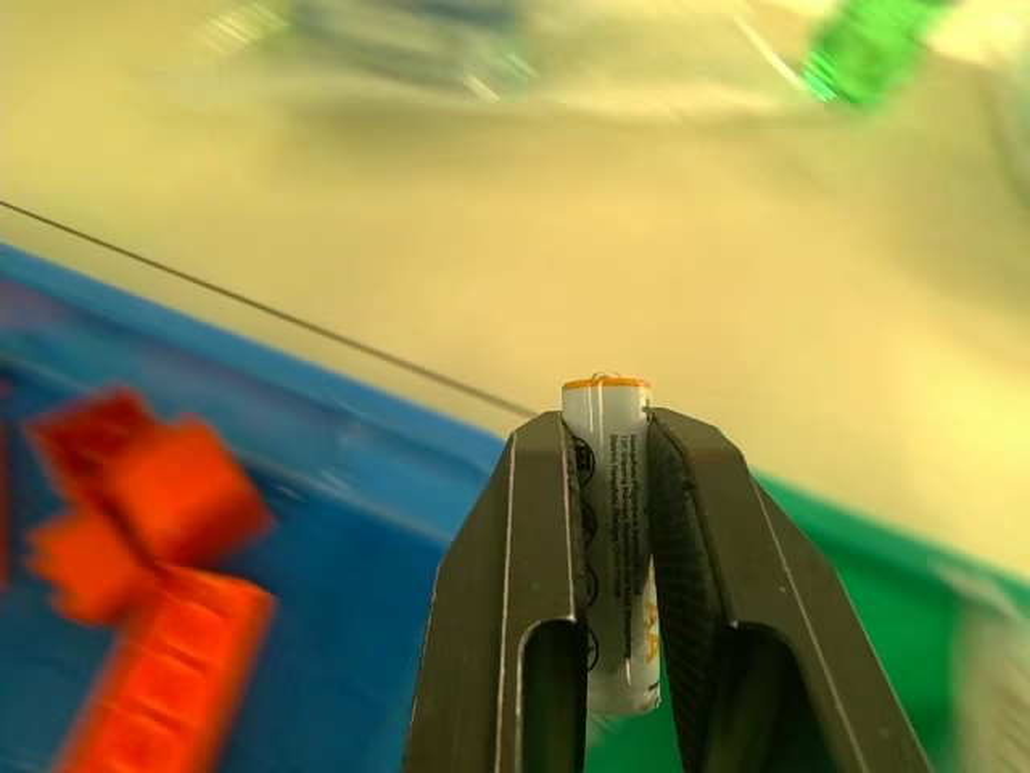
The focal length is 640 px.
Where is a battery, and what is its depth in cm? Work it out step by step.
Pixel: (605, 409)
Edge pixels: (605, 375), (616, 713)
Apparent size = √((616 − 605)² + (713 − 375)²) = 338 px
Real size ≈ 4.7 cm
Distance = focal length × real size ÷ apparent size = 640 × 4.7 ÷ 338 = 8.9 cm
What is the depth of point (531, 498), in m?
0.069
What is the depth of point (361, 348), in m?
0.254
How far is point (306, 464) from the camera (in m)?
0.210
